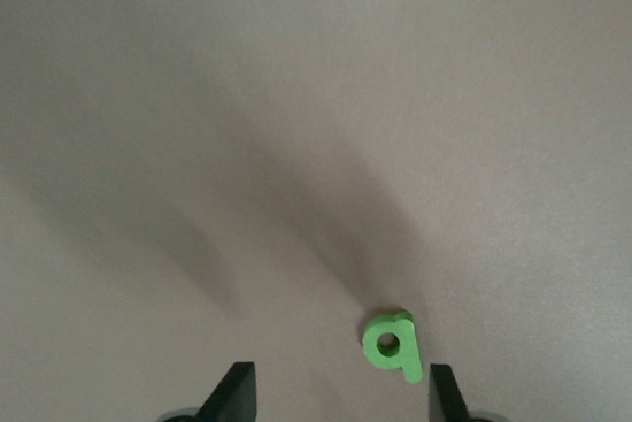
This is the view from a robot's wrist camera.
- fingertip offset to the small green letter (centimetres; positive means right and down and forward): (+2.4, -0.4, +3.7)
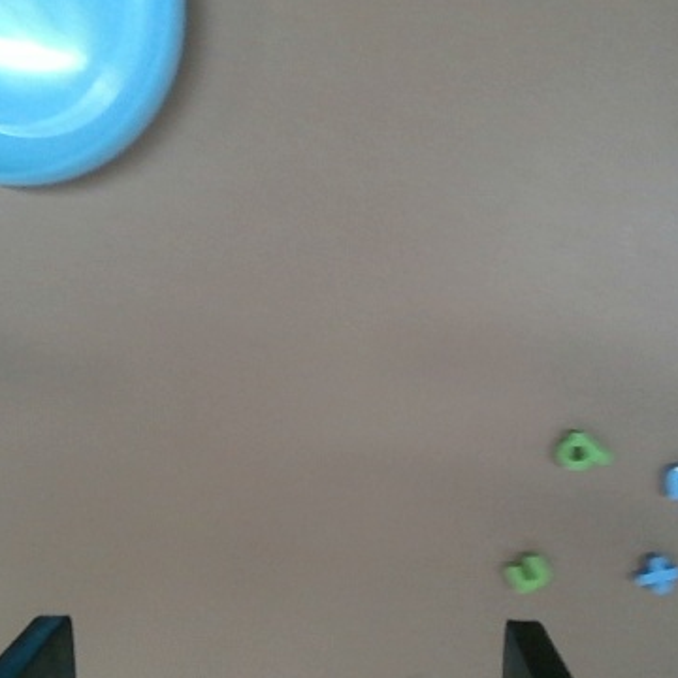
- fingertip offset to the blue plate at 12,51 (centimetres; count right and down and forward as positive): (-17.8, -23.3, +28.1)
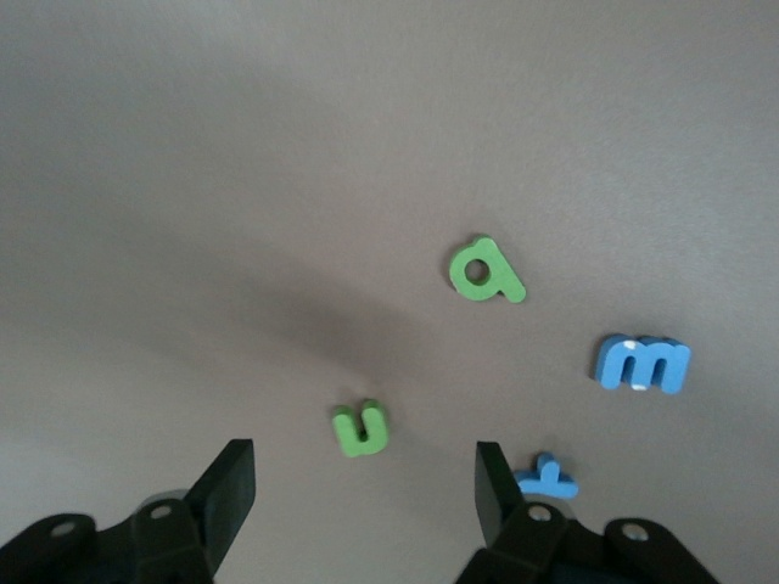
- fingertip offset to the small green letter at 502,279 (centimetres; use signs: + is right and down and forward): (+5.6, -6.6, +4.2)
